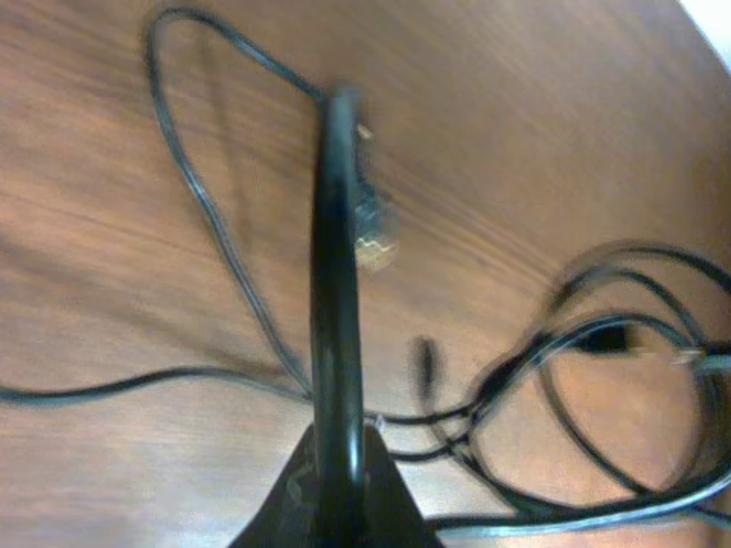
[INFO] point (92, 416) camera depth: 25.0 cm
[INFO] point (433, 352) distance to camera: 40.1 cm
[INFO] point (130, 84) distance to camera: 25.8 cm
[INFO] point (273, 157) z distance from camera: 31.1 cm
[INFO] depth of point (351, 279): 7.4 cm
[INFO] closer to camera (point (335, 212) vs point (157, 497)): point (335, 212)
